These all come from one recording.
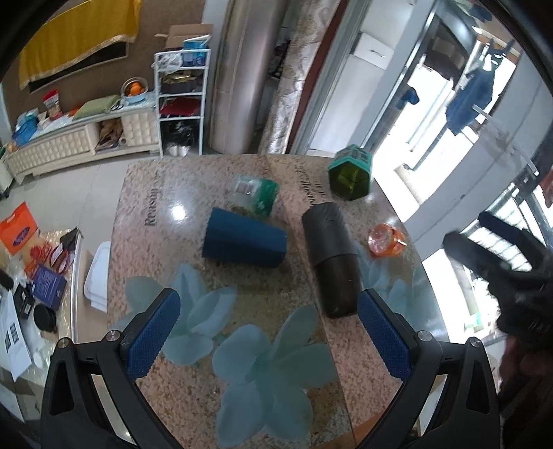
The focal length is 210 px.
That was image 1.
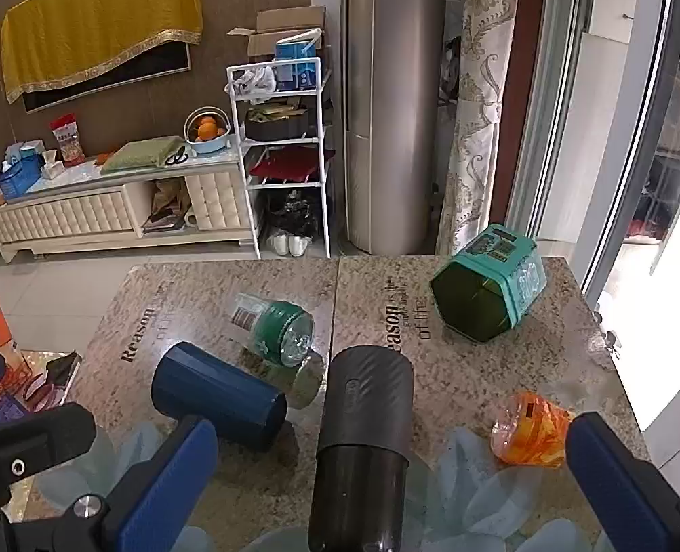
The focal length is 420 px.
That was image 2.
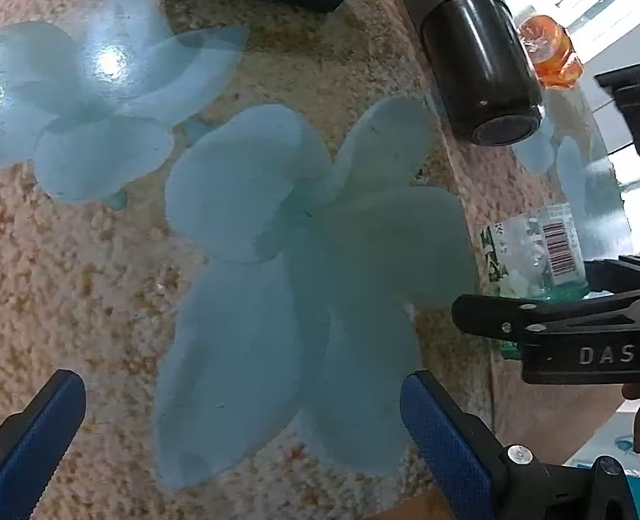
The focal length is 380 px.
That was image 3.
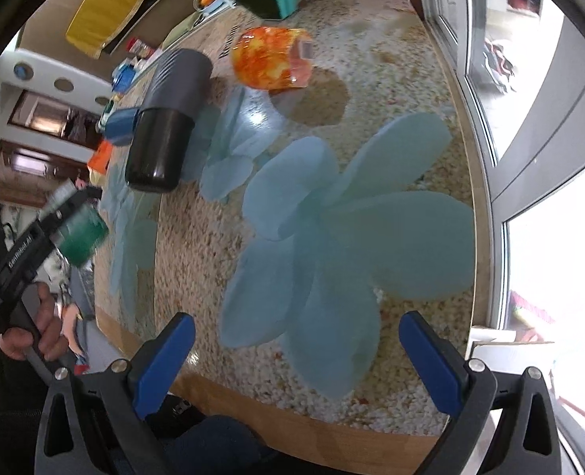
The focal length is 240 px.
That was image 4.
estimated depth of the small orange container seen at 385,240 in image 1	0.371 metres
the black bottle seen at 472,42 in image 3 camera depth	0.197 metres
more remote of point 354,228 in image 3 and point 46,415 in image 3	Point 354,228 in image 3
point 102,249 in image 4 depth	0.427 metres
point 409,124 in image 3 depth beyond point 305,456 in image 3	0.062 metres
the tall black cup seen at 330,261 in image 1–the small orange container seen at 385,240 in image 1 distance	0.155 metres
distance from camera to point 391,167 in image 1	2.244 metres
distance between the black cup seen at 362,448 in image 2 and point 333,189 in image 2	1.505 metres
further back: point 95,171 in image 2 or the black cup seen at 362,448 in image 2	Point 95,171 in image 2
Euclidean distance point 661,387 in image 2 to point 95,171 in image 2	2.619 metres
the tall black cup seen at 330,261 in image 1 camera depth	0.300 metres
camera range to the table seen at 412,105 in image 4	0.163 metres
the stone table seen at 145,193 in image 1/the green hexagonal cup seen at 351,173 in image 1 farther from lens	The green hexagonal cup
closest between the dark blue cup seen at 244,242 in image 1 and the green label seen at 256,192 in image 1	The dark blue cup
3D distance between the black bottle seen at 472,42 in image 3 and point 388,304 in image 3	0.171 metres
